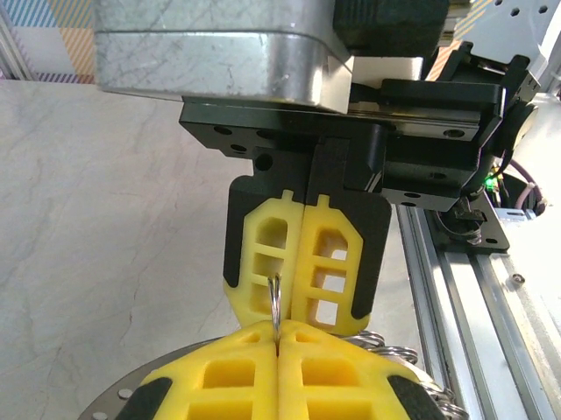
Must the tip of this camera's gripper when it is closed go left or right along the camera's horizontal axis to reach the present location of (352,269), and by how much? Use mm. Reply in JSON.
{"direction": "right", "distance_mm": 23}

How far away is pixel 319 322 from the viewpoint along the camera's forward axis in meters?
0.12

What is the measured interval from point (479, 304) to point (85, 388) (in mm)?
318

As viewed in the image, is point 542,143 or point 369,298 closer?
point 369,298

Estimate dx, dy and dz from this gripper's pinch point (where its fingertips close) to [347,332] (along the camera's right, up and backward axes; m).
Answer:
(0.022, -0.003, -0.015)

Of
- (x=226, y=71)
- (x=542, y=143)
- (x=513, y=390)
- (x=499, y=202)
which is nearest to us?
(x=226, y=71)

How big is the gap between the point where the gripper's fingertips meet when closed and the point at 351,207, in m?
0.04

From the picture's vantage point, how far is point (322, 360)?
72 mm

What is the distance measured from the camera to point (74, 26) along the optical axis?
64.4 centimetres

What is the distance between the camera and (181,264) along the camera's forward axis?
1.066 ft

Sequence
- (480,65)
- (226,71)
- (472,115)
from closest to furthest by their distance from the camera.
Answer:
(226,71)
(472,115)
(480,65)

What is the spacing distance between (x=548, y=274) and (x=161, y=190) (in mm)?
406

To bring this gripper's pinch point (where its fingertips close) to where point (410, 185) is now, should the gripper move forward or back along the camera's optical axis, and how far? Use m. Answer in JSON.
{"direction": "forward", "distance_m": 0.044}

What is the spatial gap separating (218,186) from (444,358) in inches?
11.24

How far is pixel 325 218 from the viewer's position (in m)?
0.10

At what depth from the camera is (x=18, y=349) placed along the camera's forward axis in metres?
0.26

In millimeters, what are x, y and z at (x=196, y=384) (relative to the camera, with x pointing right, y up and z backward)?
(-15, -32, -63)

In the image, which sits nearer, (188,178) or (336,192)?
(336,192)

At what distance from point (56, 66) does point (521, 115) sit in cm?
80.6

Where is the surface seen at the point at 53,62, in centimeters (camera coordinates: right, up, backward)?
(-45.2, 30.4, -69.4)

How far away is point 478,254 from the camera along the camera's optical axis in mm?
334

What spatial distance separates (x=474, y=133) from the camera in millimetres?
103

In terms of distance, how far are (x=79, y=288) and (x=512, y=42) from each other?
427mm

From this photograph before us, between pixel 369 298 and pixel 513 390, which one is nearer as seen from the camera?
pixel 369 298

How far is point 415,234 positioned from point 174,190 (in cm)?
27.4

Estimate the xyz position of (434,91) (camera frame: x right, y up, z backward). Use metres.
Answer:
(0.046, 0.035, -0.099)

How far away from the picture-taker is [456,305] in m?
0.29
